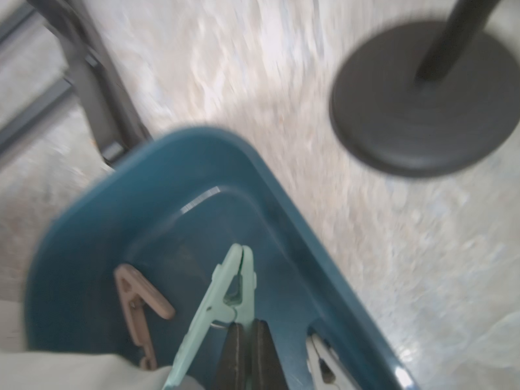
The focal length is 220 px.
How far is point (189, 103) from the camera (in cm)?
21.5
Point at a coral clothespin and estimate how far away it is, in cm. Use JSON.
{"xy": [138, 296], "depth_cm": 17.1}
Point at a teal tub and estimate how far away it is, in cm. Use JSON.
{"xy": [181, 143], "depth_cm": 13.2}
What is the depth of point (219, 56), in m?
0.218
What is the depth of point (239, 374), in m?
0.066
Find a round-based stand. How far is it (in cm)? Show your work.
Location: (429, 100)
Edges: (399, 24), (461, 169)
Span in pixels = √((461 - 399)² + (169 - 24)²) = 158 px
Real span ≈ 10.6 cm
Depth = focal length × real span / span in pixels = 220 × 10.6 / 158 = 14.8 cm
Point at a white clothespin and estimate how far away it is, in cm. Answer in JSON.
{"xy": [321, 358], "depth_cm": 13.2}
